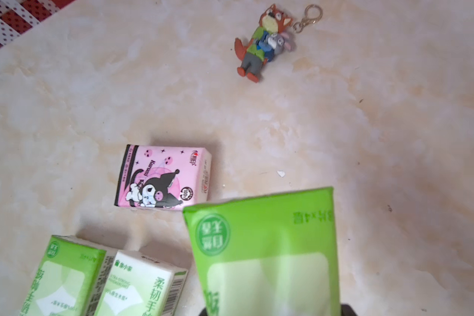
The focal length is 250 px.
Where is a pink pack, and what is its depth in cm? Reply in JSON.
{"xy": [163, 174], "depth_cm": 21.9}
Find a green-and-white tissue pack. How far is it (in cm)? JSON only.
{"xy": [262, 241], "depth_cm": 8.2}
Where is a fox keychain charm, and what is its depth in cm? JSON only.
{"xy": [270, 40], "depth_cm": 25.4}
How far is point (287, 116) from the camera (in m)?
0.250
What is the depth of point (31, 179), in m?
0.260
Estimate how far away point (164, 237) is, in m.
0.235
